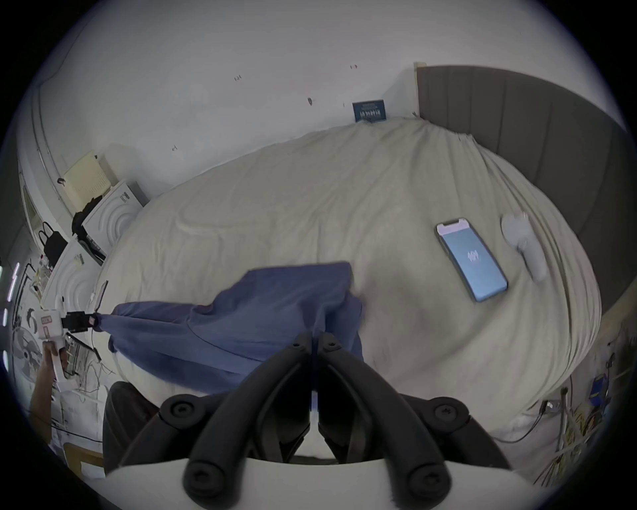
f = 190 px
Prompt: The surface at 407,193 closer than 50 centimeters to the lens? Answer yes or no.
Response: yes

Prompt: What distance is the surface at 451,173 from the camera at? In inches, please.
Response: 13.5 inches

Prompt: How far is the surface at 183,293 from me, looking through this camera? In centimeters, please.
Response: 32.8 centimeters

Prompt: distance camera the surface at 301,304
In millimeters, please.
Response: 239 millimeters

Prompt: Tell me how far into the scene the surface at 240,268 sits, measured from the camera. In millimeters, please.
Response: 329 millimeters

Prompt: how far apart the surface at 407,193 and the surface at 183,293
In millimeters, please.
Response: 511 millimeters

